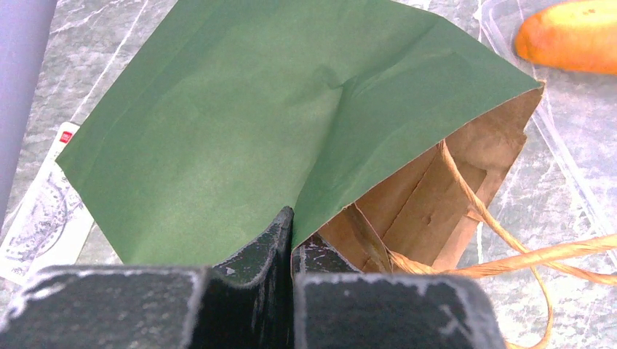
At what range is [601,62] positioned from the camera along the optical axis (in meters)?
0.293

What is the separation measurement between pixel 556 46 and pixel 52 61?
21.59 inches

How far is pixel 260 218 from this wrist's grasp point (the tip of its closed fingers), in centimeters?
5.5

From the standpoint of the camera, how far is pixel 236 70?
241 mm

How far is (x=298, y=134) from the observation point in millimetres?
211

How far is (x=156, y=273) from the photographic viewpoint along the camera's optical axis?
0.113 feet

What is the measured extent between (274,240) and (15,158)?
0.414 meters

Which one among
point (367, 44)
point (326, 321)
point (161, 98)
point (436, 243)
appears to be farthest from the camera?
point (161, 98)

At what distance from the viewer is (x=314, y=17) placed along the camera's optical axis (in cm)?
22.6

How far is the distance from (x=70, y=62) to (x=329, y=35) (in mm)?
333

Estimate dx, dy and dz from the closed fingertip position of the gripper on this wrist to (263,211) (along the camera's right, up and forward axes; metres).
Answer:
(-0.022, -0.005, 0.050)

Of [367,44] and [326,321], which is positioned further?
[367,44]

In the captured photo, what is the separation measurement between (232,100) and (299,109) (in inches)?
2.12

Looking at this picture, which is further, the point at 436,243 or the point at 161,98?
the point at 161,98

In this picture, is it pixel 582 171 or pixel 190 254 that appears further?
pixel 582 171

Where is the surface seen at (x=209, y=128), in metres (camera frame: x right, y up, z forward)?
(-0.072, 0.035, 0.230)

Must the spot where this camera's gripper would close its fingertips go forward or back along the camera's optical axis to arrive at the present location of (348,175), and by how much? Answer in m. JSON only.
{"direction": "back", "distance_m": 0.020}

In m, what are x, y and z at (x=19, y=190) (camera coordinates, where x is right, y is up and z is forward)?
(-0.320, -0.015, 0.344)

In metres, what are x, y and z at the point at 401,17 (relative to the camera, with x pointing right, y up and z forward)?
(0.057, 0.097, 0.190)

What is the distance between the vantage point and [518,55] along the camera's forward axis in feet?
1.086

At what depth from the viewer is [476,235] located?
0.307m

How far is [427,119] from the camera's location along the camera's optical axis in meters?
0.130

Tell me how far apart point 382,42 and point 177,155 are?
0.160 meters

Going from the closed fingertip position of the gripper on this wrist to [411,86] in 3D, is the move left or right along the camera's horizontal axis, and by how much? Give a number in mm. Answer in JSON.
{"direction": "right", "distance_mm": 56}

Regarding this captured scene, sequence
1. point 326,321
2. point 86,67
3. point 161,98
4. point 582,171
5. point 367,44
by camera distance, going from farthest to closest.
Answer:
point 86,67, point 582,171, point 161,98, point 367,44, point 326,321

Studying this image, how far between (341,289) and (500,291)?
33.5 cm

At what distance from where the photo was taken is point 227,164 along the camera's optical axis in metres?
0.217
